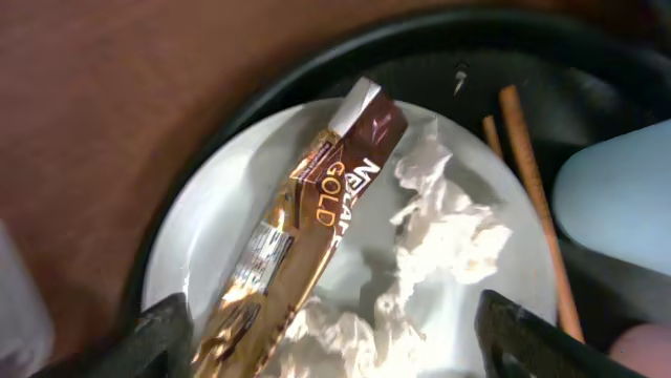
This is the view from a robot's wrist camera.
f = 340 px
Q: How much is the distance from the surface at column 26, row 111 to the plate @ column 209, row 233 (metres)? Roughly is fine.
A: Approx. 0.11 m.
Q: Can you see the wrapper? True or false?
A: True.
